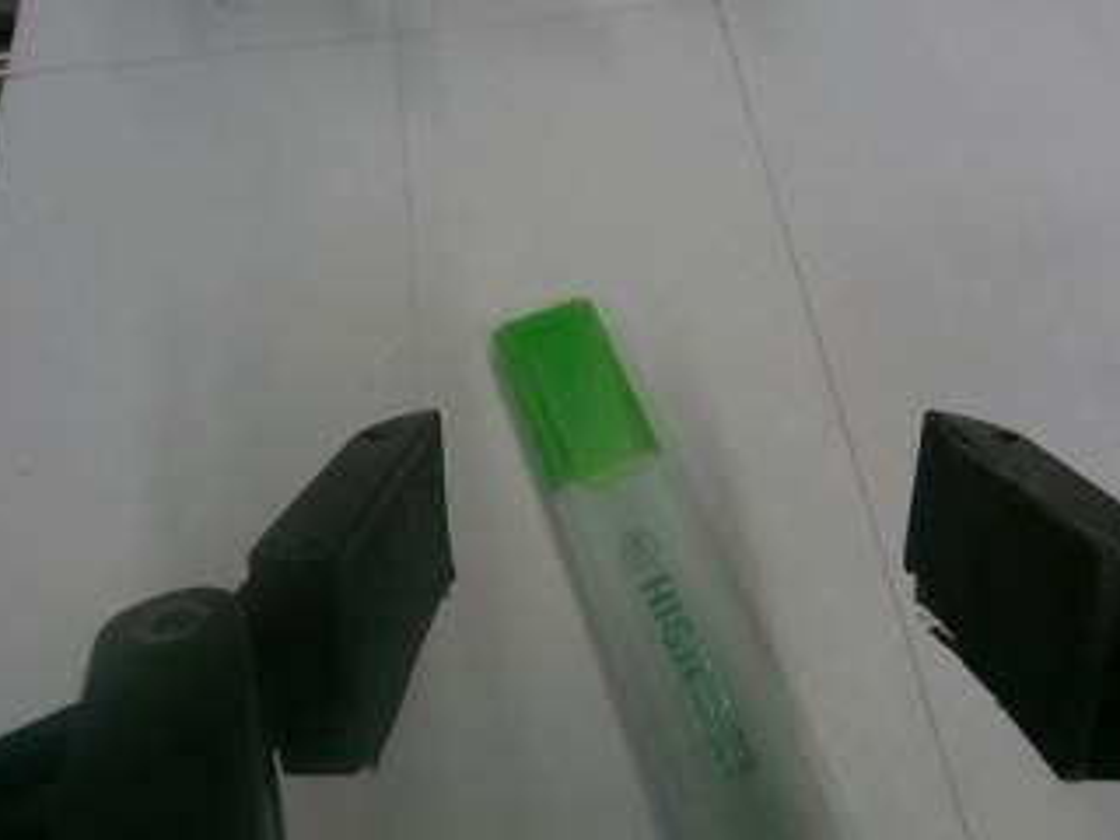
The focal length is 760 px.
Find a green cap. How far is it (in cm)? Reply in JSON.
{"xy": [579, 411], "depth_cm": 15.1}
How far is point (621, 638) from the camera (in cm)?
13.7
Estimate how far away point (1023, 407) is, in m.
0.168
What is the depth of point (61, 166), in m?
0.192
